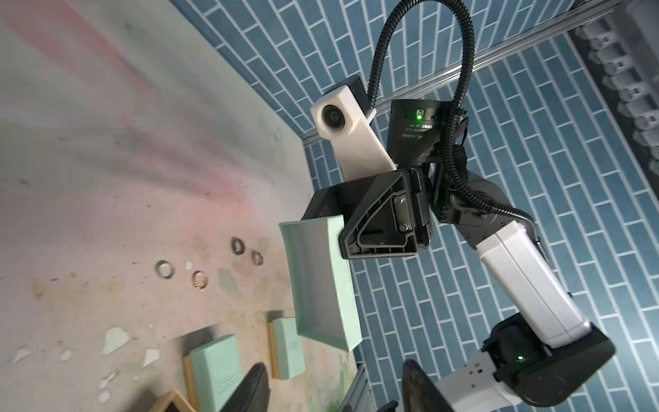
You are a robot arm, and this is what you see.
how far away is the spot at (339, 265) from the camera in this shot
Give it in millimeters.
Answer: 156
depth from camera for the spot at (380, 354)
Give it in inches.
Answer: 29.6
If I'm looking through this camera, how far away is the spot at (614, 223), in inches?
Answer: 24.9
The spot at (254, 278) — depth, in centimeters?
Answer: 40.6
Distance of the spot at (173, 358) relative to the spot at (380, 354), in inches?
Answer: 25.5
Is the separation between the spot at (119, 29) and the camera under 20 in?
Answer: yes
